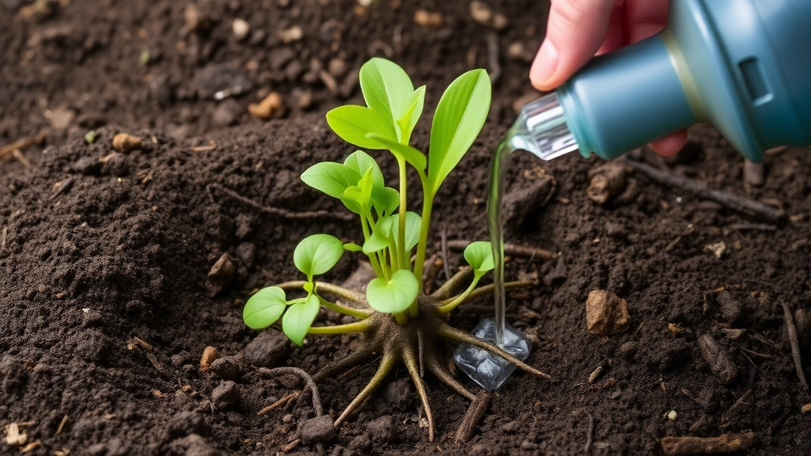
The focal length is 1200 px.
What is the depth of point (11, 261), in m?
0.37
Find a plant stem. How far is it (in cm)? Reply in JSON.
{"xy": [423, 245], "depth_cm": 35.9}
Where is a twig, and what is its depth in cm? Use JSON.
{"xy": [708, 192], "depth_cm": 42.1}
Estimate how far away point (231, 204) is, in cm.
40.7
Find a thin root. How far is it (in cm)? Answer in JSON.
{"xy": [420, 388], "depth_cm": 35.5}
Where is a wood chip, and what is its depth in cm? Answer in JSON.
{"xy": [707, 444], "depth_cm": 33.8}
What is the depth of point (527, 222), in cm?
40.9
